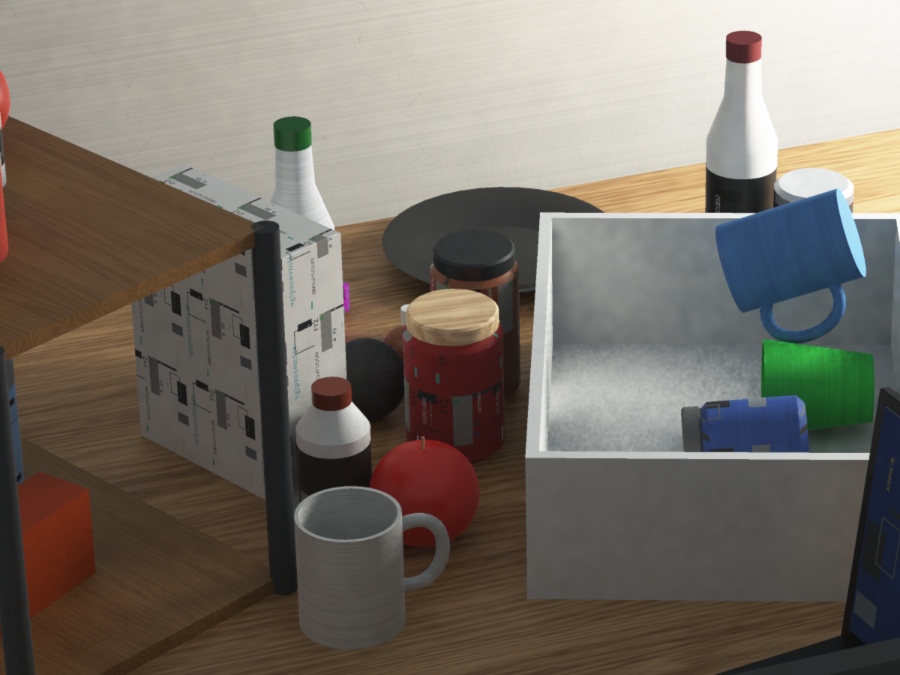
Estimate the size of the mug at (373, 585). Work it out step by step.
Real size ≈ 11.4 cm
Edge pixels: (369, 488), (377, 644)
Size in the image = √((377 - 369)² + (644 - 488)²) = 156 px
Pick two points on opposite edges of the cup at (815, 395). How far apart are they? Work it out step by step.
Real size ≈ 6.6 cm
Edge pixels: (810, 430), (822, 347)
Size in the image = √((822 - 810)² + (430 - 347)²) = 84 px
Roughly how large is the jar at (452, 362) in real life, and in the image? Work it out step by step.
Real size ≈ 12.5 cm
Edge pixels: (451, 289), (455, 448)
Size in the image = √((455 - 451)² + (448 - 289)²) = 159 px
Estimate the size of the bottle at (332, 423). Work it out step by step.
Real size ≈ 8.3 cm
Edge pixels: (330, 376), (335, 486)
Size in the image = √((335 - 330)² + (486 - 376)²) = 110 px
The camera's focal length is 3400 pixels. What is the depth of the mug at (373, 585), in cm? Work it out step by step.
Depth = focal length · real size / size in the image = 3400 · 11.4 / 156 = 248.5 cm
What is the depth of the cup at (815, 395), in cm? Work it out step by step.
Depth = focal length · real size / size in the image = 3400 · 6.6 / 84 = 267.1 cm
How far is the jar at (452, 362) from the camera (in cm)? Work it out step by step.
Depth = focal length · real size / size in the image = 3400 · 12.5 / 159 = 267.3 cm
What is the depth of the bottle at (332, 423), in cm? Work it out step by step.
Depth = focal length · real size / size in the image = 3400 · 8.3 / 110 = 256.5 cm
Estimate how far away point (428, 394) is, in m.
2.64
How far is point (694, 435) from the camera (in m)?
2.59
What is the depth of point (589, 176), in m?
3.28
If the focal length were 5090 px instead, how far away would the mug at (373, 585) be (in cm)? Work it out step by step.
Depth = focal length · real size / size in the image = 5090 · 11.4 / 156 = 372.0 cm
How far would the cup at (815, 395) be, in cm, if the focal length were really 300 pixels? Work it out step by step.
Depth = focal length · real size / size in the image = 300 · 6.6 / 84 = 23.6 cm
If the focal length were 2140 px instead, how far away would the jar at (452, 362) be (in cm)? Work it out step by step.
Depth = focal length · real size / size in the image = 2140 · 12.5 / 159 = 168.2 cm
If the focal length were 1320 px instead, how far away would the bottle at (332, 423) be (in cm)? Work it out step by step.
Depth = focal length · real size / size in the image = 1320 · 8.3 / 110 = 99.6 cm
